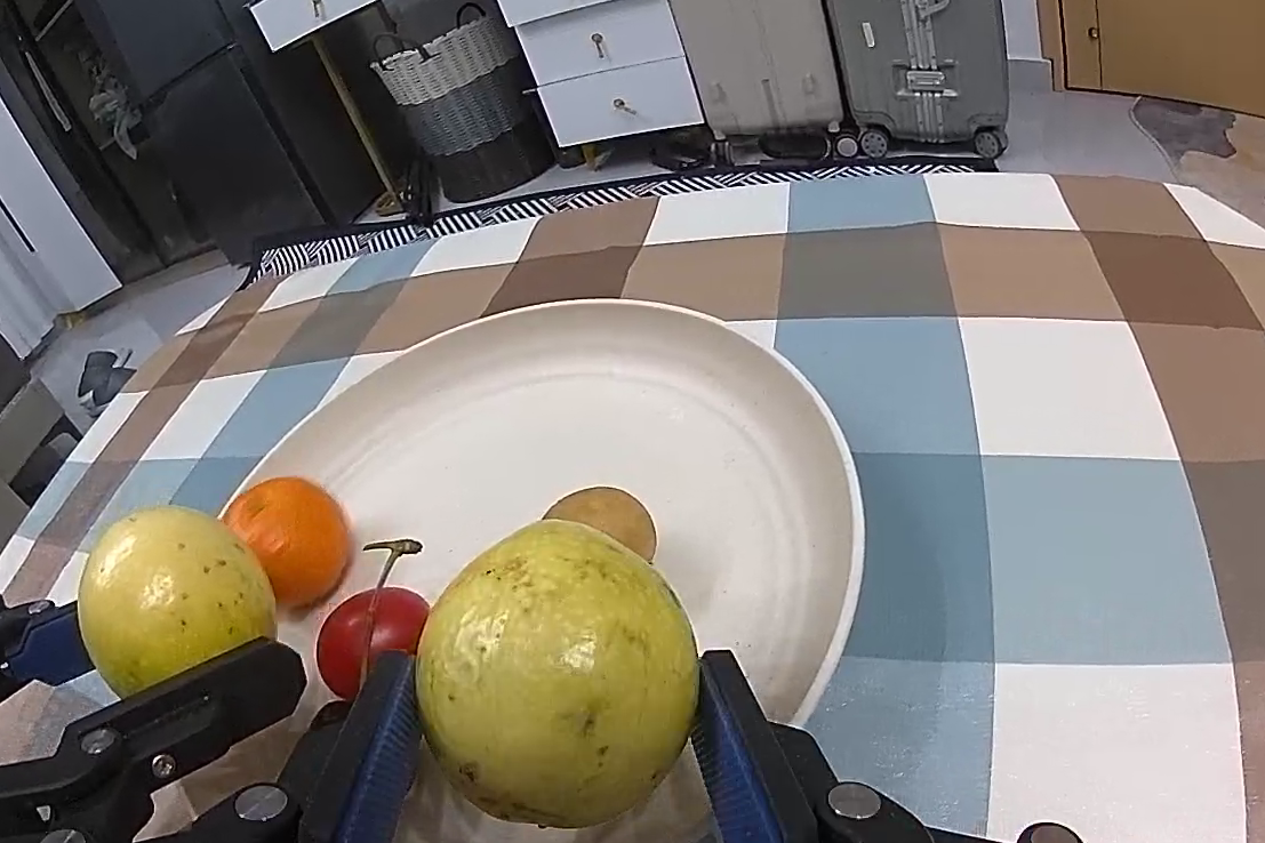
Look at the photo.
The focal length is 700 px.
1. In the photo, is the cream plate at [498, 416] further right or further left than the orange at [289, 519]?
Right.
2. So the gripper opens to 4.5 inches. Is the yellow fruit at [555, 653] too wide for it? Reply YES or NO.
NO.
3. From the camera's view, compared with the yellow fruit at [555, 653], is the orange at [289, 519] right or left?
Left.
